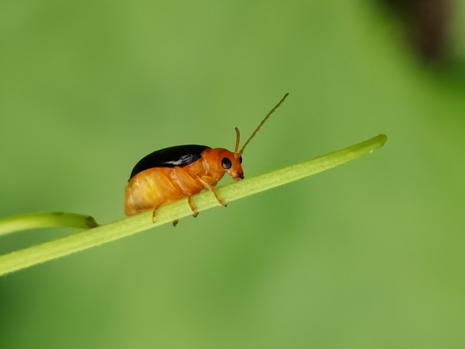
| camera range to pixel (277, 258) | 5.1cm |
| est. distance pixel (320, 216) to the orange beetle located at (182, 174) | 1.6cm |
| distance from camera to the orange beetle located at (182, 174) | 3.9cm |
